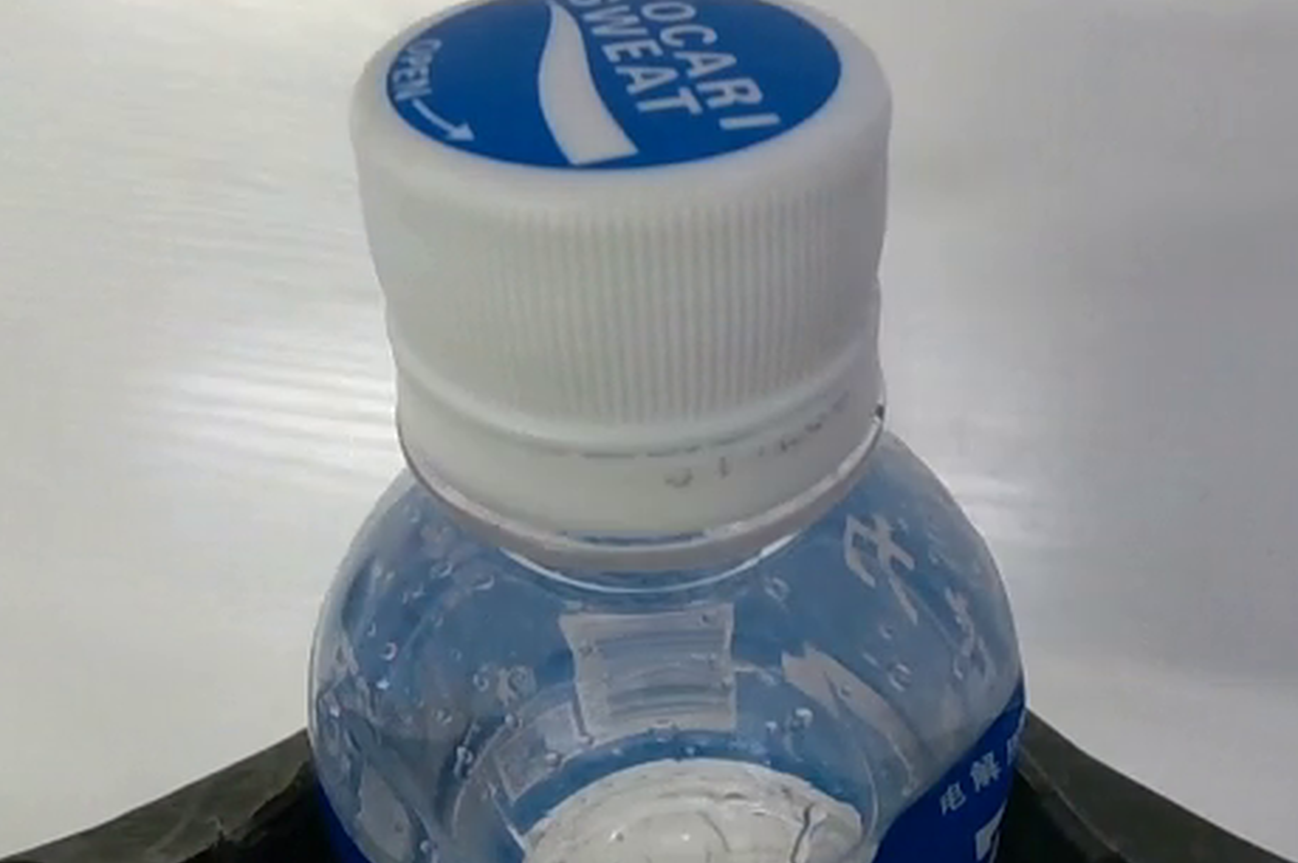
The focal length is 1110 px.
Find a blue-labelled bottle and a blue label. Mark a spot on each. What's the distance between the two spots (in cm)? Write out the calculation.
Blue-labelled bottle: pixel (667, 666), depth ≈ 8.7 cm
Blue label: pixel (574, 74), depth ≈ 7.5 cm
Difference in the image plane ≈ 4.2 cm
Depth difference = 8.7 − 7.5 = 1.2 cm
Straight-line distance = √(difference in the image plane² + depth difference²) = √(4.2² + 1.2²) = 4.4 cm
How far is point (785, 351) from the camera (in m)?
0.074
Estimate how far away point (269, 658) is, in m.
0.290
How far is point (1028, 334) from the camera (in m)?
0.227
